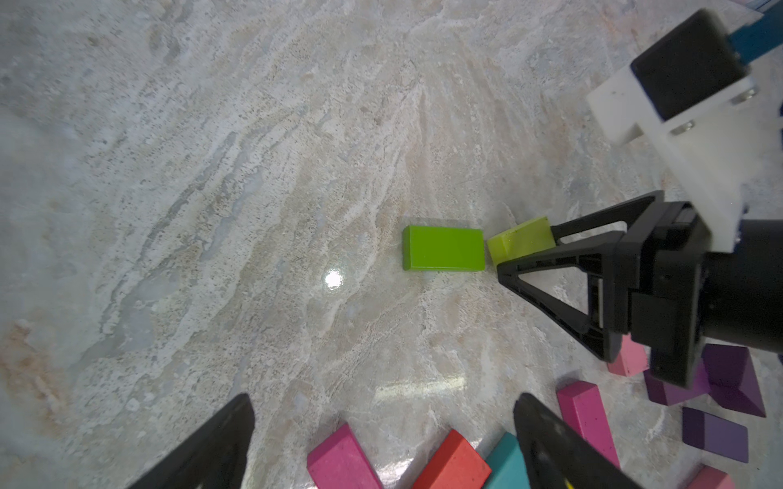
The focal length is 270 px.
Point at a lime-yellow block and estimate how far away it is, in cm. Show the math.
Position in the image: (520, 241)
Edge pixels: (489, 250), (551, 230)
Apparent span = sqrt((551 - 489)**2 + (250 - 230)**2) = 65 px
Physical span ~ 5.2 cm
Depth = focal length * physical span / apparent span = 270 * 5.2 / 65 = 21.6 cm
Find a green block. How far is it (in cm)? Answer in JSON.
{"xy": [443, 247], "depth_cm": 19.7}
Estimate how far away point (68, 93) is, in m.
0.163
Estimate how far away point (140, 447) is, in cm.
14.6
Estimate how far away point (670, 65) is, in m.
0.116
